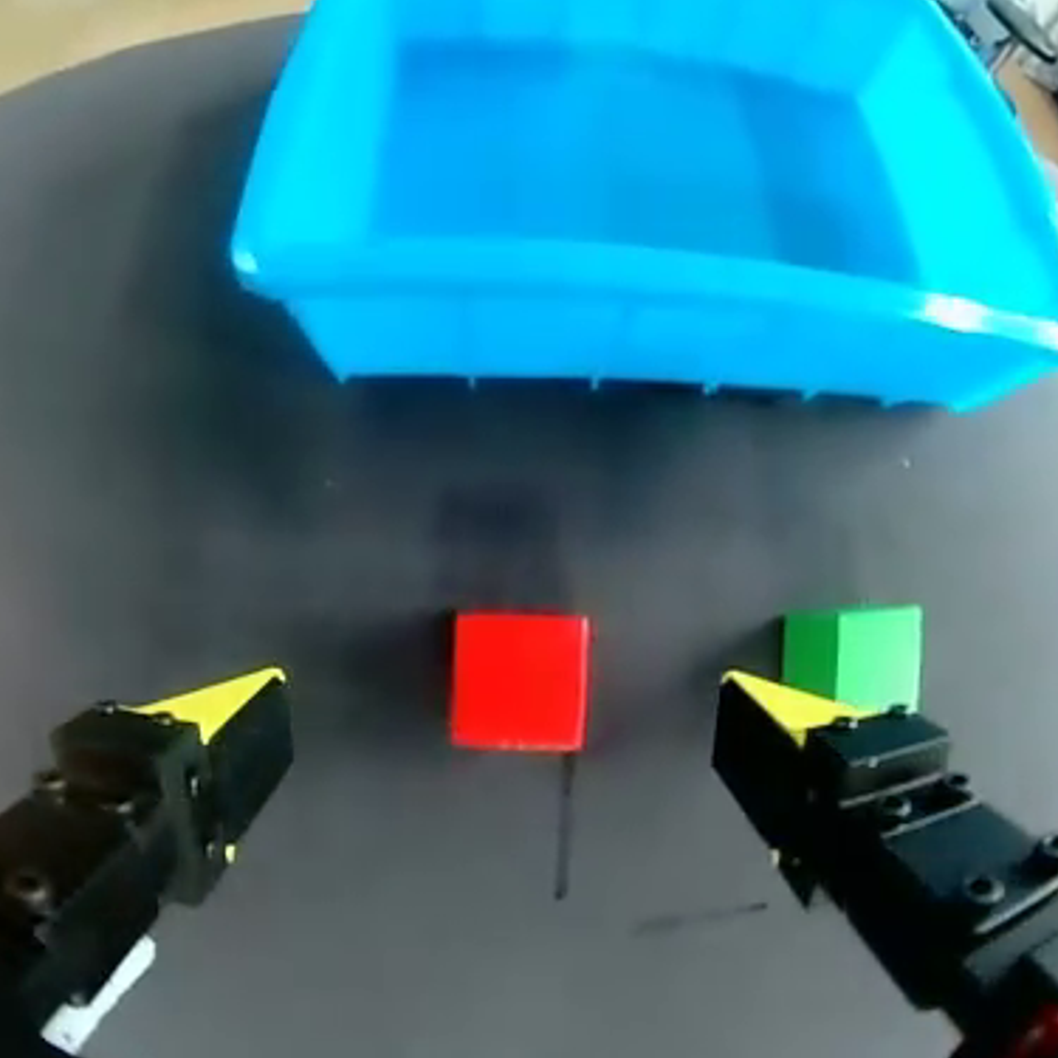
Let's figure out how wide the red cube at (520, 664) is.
2.9 cm
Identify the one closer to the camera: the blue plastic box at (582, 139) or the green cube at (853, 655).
the green cube
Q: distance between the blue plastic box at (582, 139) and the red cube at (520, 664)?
16.9 cm
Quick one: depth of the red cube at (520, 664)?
12.5 cm
